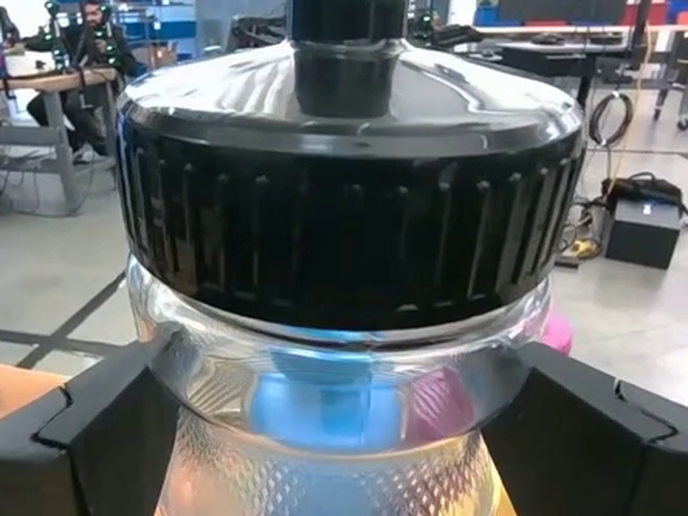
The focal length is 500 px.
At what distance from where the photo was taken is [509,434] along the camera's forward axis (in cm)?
9.0

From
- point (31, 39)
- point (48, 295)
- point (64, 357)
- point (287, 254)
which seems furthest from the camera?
point (31, 39)

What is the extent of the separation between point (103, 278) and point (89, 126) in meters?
1.468

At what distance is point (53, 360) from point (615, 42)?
323.3 cm

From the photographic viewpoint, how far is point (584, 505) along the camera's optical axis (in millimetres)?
73

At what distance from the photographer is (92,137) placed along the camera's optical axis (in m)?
3.310

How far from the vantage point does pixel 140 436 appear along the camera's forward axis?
0.074 m

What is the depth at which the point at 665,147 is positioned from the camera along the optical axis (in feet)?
14.366

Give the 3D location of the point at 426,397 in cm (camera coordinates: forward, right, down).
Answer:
(6.7, 1.1, 1.8)

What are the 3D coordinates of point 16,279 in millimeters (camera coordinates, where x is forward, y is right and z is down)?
(2291, -1602, 106)

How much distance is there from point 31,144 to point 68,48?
0.706 meters

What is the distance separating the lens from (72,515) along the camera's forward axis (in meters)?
0.055

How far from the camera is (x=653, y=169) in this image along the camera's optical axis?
394.3 centimetres

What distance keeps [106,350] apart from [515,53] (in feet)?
8.497

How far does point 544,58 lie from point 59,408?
3.205 metres

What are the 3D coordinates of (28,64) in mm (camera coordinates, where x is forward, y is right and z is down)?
(2921, -1959, -1208)

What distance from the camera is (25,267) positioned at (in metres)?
2.412

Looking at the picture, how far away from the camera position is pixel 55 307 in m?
2.076

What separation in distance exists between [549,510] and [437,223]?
0.055 m

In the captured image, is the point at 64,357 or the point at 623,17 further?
the point at 623,17

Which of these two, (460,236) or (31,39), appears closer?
(460,236)

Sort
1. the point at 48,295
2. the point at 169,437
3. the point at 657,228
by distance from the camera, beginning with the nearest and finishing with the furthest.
the point at 169,437, the point at 48,295, the point at 657,228

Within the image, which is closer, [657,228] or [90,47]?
[657,228]
